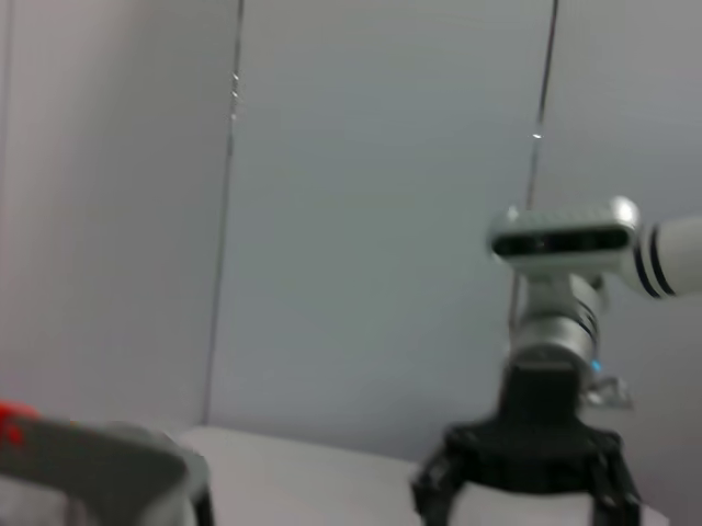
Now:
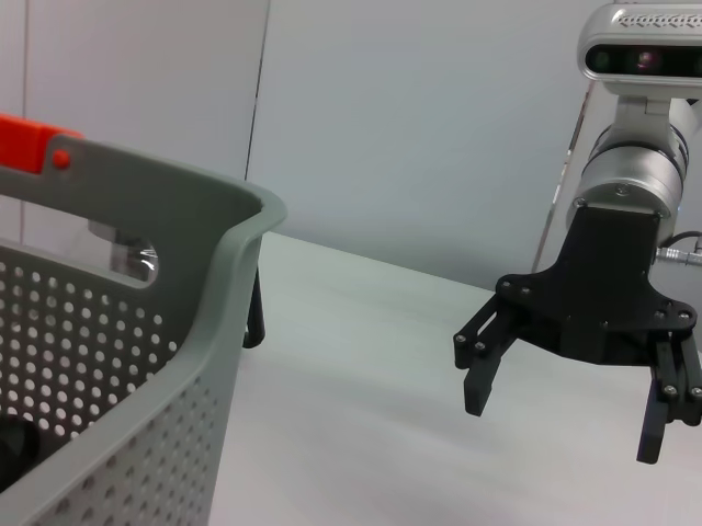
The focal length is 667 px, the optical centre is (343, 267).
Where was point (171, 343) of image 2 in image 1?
out of view
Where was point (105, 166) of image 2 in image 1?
[54, 440]
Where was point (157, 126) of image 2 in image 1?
[120, 351]
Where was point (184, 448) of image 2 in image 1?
out of view
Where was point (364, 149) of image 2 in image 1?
[321, 343]
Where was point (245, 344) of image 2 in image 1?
out of view
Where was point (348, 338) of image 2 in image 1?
out of view
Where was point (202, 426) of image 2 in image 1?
out of view
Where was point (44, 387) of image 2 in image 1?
out of view
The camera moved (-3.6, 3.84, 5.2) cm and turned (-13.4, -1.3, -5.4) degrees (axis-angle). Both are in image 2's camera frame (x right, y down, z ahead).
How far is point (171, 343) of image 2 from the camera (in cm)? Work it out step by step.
Match in image 1: out of view, so can't triangulate
Depth: about 31.7 cm
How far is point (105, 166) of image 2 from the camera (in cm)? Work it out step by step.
Match in image 1: (54, 440)
Lens distortion: small
Without the rotation = (54, 440) rotated by (13.4, 1.3, 5.4) degrees = (72, 254)
Parallax in y = 254 - 166 = 88 px
Pixels from centre = 254 - 267 = -13 px
Depth = (focal length * move down - pixels from centre * move ahead) / parallax = (667 * 3.84 - (-13) * 5.2) / 88 = (2561.28 - (-67.6)) / 88 = 2628.88 / 88 = 29.9 cm
